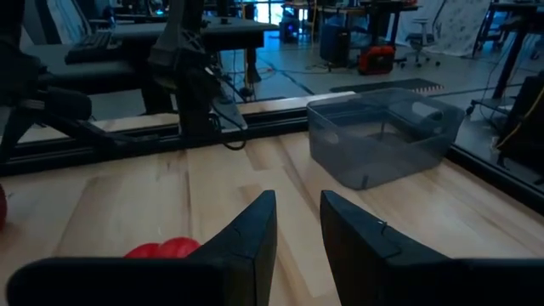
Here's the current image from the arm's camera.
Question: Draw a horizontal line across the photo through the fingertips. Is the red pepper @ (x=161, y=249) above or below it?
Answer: The red pepper @ (x=161, y=249) appears below the fingertips in the photo.

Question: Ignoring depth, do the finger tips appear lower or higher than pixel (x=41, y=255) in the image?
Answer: The finger tips are higher in the image.

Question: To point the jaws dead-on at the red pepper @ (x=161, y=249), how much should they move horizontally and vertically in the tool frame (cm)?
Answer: Move the gripper 9.3 centimetres left and 7.9 centimetres down.

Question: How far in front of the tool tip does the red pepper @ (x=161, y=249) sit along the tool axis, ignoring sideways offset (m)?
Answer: Approximately 0.067 metres.

